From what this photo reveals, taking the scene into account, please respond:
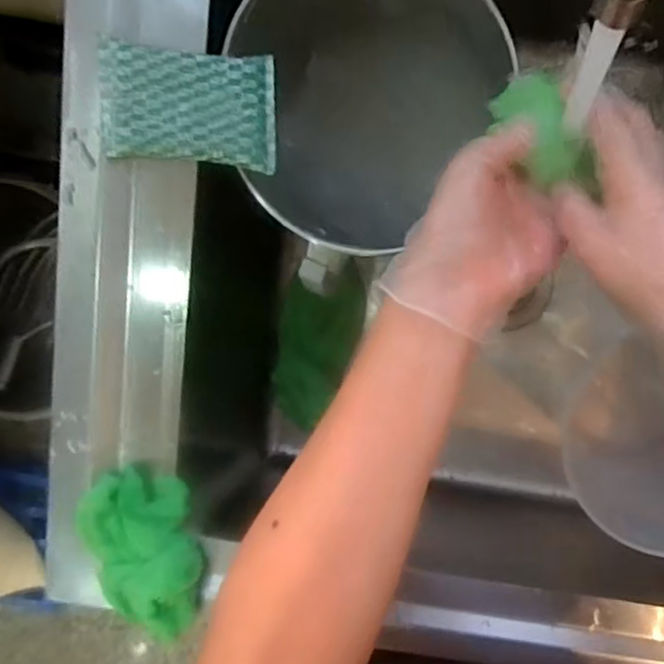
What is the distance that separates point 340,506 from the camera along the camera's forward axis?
298 mm

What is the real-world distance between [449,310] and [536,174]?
122 millimetres

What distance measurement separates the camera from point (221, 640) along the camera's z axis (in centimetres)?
27.9

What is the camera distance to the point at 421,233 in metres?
0.35

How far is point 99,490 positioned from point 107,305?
15.0 cm

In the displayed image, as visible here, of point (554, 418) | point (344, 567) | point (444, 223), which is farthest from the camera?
point (554, 418)

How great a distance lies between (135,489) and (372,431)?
306 mm

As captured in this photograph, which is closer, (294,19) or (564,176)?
(564,176)

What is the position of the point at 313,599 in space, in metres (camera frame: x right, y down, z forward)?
(-0.005, 0.123, 0.284)

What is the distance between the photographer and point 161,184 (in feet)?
1.73

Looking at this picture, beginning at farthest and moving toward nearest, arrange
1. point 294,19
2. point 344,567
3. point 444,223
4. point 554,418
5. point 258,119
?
point 554,418
point 294,19
point 258,119
point 444,223
point 344,567

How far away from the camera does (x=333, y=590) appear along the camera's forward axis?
286 mm

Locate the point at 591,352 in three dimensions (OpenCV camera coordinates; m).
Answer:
(0.301, 0.025, 0.668)

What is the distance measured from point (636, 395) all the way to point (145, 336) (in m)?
0.50

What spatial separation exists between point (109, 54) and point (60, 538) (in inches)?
15.18

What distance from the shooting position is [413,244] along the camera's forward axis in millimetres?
346

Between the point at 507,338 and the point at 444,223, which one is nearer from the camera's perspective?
the point at 444,223

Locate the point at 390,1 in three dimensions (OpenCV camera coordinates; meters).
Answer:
(0.056, -0.267, 0.538)

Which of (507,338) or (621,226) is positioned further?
(507,338)

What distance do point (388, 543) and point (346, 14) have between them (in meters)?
0.51

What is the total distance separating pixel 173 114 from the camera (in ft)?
1.66

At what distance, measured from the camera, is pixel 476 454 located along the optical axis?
72.0 cm

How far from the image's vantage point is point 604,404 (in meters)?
0.67
